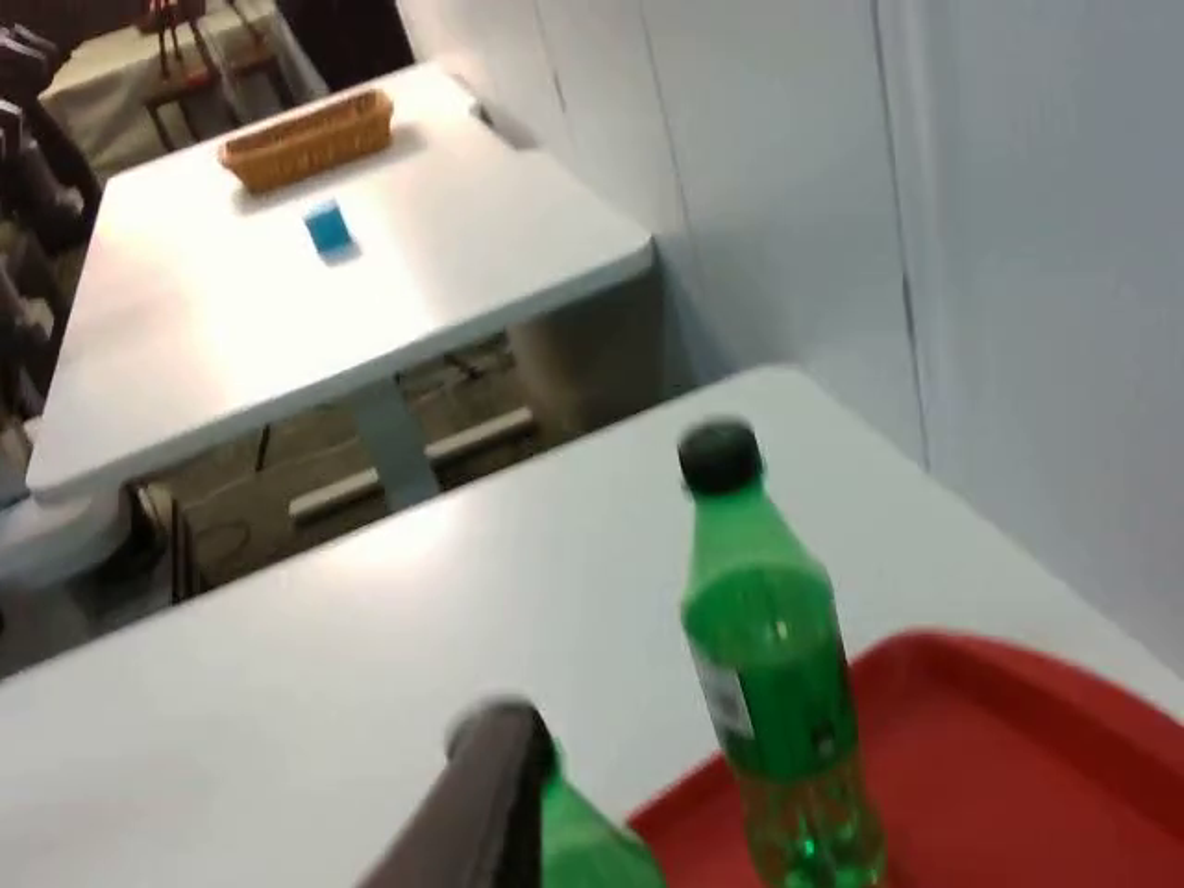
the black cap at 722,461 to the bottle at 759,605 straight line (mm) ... 57
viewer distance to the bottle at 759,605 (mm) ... 410
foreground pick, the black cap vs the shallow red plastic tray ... black cap
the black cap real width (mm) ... 28
